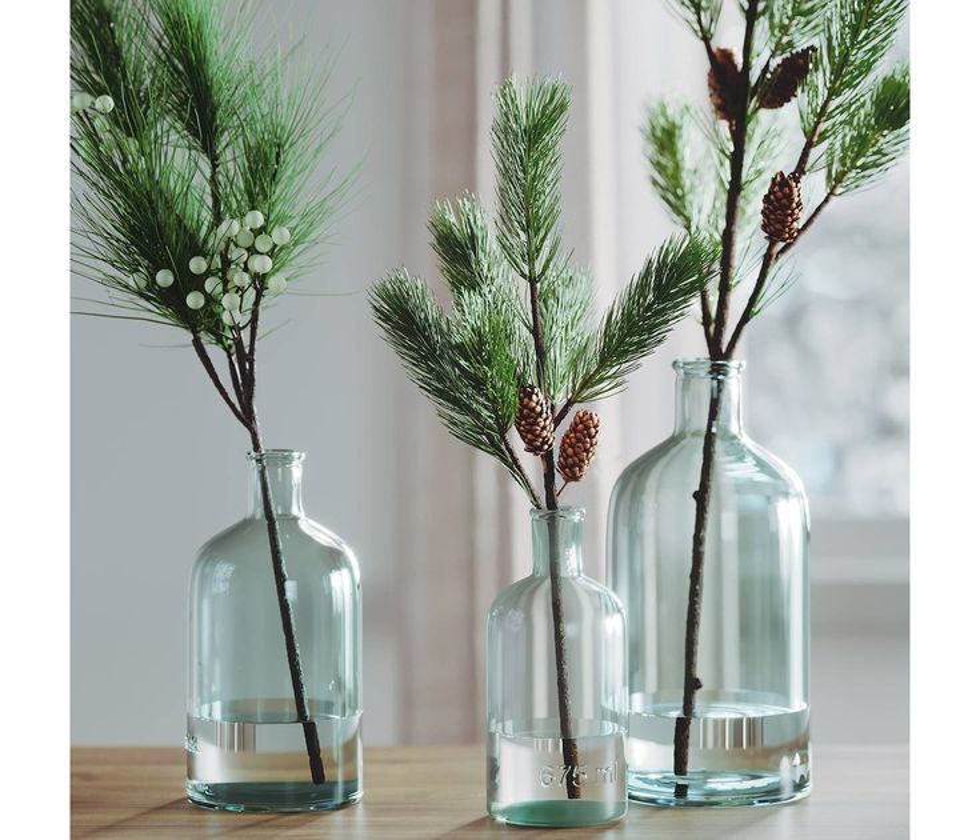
> Now find how far the clear glass vase seen at (732, 607) is from the brown pine cone seen at (724, 86).
~1.1 feet
> How wide does the clear glass vase seen at (732, 607) measure?
~0.4 feet
> The pine branch seen at (456, 363) — how long is it?
~0.6 feet
